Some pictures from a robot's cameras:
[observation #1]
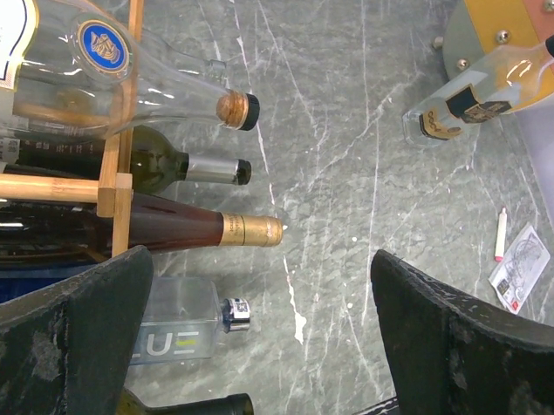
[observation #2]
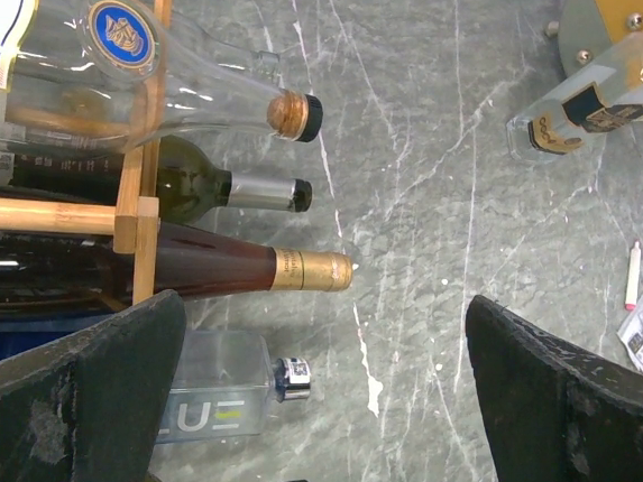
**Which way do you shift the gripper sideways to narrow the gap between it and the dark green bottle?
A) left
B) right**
A

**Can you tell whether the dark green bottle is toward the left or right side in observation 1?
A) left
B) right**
A

